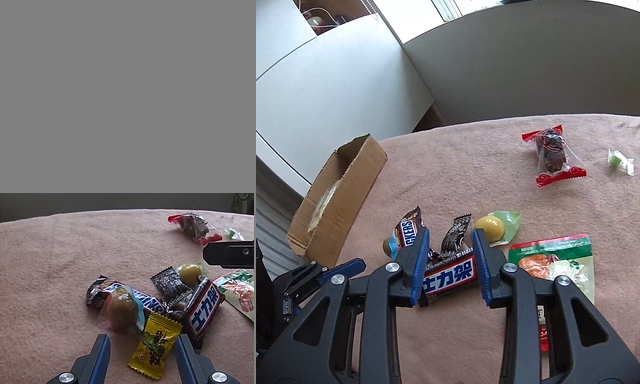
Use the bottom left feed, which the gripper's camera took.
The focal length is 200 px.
camera-to-yellow candy packet located at (154, 347) distance (centimeters) = 15
the yellow candy packet located at (154, 347) estimated length (centimeters) = 5
